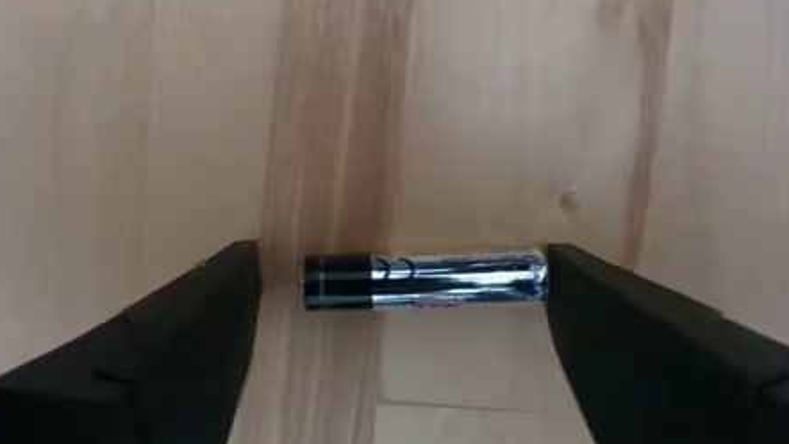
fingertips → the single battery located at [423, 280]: 0.010 m
